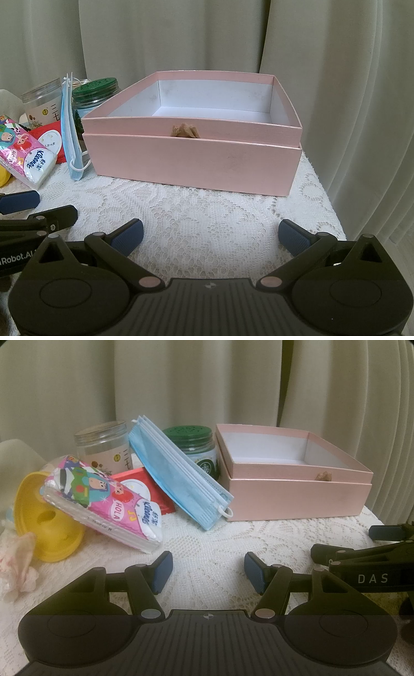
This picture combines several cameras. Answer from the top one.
Along the camera's viewing axis, the spot at (89, 64) is 371 millimetres out.
Between the spot at (106, 254) and the spot at (59, 278), the more distant from the lens is the spot at (106, 254).
When the spot at (120, 270) and the spot at (227, 18) are compared by distance to the camera, the closer is the spot at (120, 270).
Comparing the spot at (238, 8) with the spot at (360, 300), the nearer to the camera is the spot at (360, 300).
